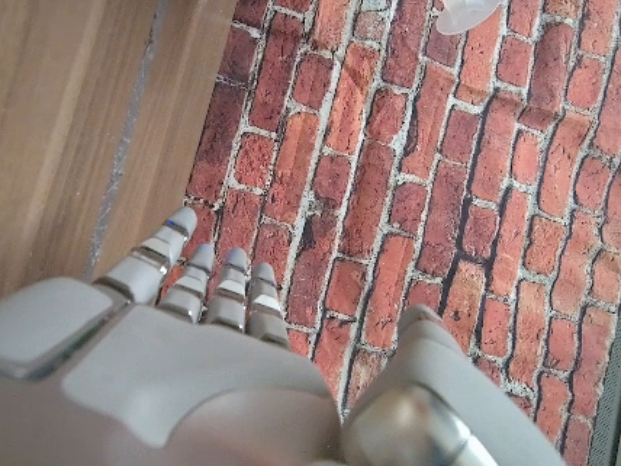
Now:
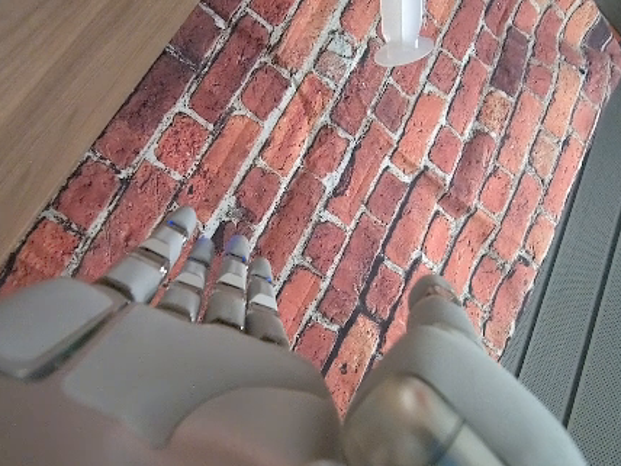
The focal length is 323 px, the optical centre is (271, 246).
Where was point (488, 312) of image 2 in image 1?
[602, 216]
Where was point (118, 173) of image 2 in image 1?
[212, 207]
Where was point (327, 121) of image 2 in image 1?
[379, 84]
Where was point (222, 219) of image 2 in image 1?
[307, 215]
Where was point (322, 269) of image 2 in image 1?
[412, 229]
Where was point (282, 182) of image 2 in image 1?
[351, 161]
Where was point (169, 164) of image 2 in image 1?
[249, 183]
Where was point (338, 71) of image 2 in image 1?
[378, 28]
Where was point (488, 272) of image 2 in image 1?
[593, 174]
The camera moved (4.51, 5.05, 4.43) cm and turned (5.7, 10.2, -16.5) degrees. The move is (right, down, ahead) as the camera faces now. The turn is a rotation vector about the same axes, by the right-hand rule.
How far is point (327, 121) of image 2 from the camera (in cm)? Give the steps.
In image 1: (379, 84)
Lens distortion: small, but non-square pixels can throw off triangulation
Estimated depth ≈ 57.1 cm
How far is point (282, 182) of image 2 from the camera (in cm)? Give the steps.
In image 1: (351, 161)
Lens distortion: small, but non-square pixels can throw off triangulation
Estimated depth ≈ 54.8 cm
